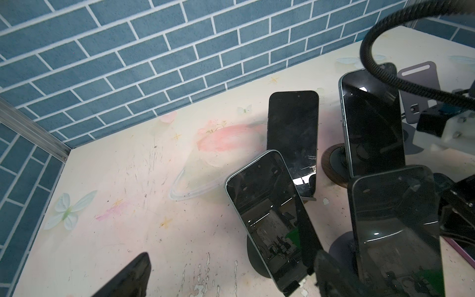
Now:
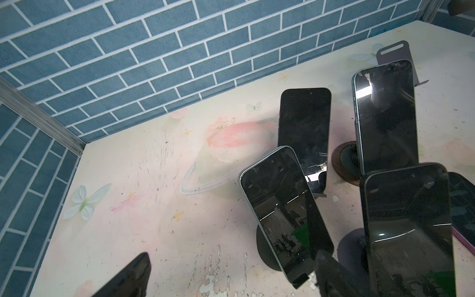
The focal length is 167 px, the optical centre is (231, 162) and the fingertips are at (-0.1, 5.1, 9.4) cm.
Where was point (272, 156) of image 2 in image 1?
[259, 160]
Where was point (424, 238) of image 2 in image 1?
[413, 237]
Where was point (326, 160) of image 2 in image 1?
[315, 162]
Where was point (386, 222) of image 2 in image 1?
[378, 221]
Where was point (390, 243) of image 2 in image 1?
[382, 241]
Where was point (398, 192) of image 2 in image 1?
[388, 192]
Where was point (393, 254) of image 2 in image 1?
[386, 252]
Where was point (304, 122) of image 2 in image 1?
[293, 125]
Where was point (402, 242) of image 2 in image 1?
[394, 240]
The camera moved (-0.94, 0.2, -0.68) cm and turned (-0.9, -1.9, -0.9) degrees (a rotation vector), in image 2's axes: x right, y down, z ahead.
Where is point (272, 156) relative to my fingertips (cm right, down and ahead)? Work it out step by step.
Same point in image 1: (259, 160)
Lens distortion: small
Without the rotation = (259, 160) rotated by (0.9, 1.9, 0.9) degrees = (265, 158)
Parallax in x = 265 - 272 = -7 px, too small to triangulate
Depth ~ 18.0 cm
Right of the camera = (x - centre x) * depth / focal length = (272 - 231) * 18.0 / 167 = 4.4 cm
Down from the camera = (y - centre y) * depth / focal length = (156 - 162) * 18.0 / 167 = -0.6 cm
Offset = (right, down, depth) - fingertips = (4.4, -0.6, 18.0) - (-0.1, 5.1, 9.4) = (4.5, -5.7, 8.6) cm
Would the fingertips close on that exact spot? no
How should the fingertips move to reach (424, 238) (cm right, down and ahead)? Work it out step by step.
Same point in image 1: (413, 237)
Lens distortion: small
Without the rotation = (413, 237) rotated by (0.9, 1.9, 0.9) degrees = (423, 240)
Parallax in y = 240 - 238 = 2 px, too small to triangulate
Depth ~ 15.4 cm
Right of the camera ~ 17.9 cm
Down from the camera ~ 6.5 cm
Offset = (right, down, depth) - fingertips = (17.9, 6.5, 15.4) - (-0.1, 5.1, 9.4) = (18.0, 1.4, 6.0) cm
Would the fingertips close on that exact spot? no
